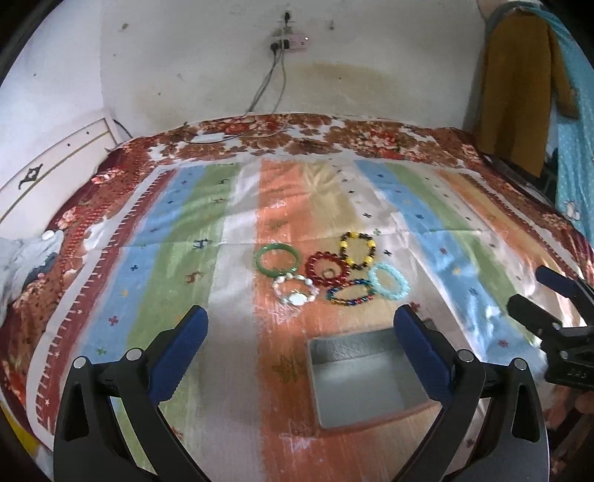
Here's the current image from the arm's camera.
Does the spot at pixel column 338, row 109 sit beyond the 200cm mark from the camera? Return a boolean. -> false
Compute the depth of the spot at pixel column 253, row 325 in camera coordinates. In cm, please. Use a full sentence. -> The distance from the camera to the spot at pixel column 253, row 325 is 27.5cm.
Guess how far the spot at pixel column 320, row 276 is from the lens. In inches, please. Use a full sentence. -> In this image, the depth of the spot at pixel column 320, row 276 is roughly 13.7in.
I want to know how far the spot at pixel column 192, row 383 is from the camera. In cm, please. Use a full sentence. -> The depth of the spot at pixel column 192, row 383 is 20.2cm.
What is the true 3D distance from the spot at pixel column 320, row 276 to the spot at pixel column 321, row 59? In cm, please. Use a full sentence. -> The estimated distance from the spot at pixel column 321, row 59 to the spot at pixel column 320, row 276 is 99.3cm.
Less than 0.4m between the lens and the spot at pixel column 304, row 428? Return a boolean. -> true
